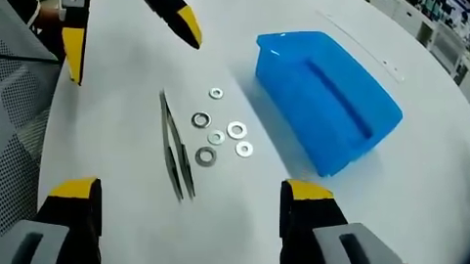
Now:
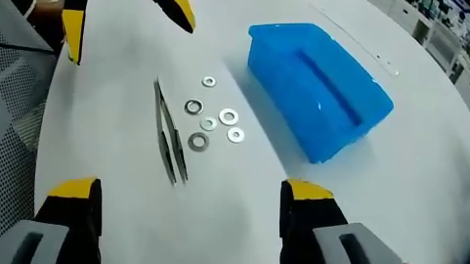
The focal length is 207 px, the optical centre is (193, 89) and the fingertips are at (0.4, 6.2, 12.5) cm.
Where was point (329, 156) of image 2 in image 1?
[338, 169]
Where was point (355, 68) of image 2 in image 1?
[363, 77]
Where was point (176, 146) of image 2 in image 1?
[183, 162]
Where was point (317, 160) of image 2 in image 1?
[325, 174]
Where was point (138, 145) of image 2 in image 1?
[143, 159]
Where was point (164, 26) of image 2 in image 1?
[170, 39]
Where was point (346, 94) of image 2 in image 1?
[355, 104]
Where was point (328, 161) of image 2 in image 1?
[337, 174]
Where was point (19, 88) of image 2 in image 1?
[21, 96]
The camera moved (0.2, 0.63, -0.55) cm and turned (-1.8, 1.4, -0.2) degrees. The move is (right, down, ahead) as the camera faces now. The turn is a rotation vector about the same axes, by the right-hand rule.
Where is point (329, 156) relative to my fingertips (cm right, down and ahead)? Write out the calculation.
In image 1: (338, 169)
Lens distortion: too large to triangulate
Depth ≈ 14.5 cm
Right of the camera ≈ 11.8 cm
Down from the camera ≈ 5.8 cm
Offset = (right, down, depth) − fingertips = (11.8, 5.8, 14.5) − (0.4, 6.2, 12.5) = (11.4, -0.4, 2.0) cm
Between the fingers? no
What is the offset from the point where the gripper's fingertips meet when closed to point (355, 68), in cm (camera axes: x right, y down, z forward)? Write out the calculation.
In image 1: (363, 77)
Lens distortion: too large to triangulate
Depth ≈ 19.7 cm
Right of the camera ≈ 19.9 cm
Down from the camera ≈ -2.6 cm
Offset = (right, down, depth) − fingertips = (19.9, -2.6, 19.7) − (0.4, 6.2, 12.5) = (19.5, -8.8, 7.2) cm
Between the fingers? no
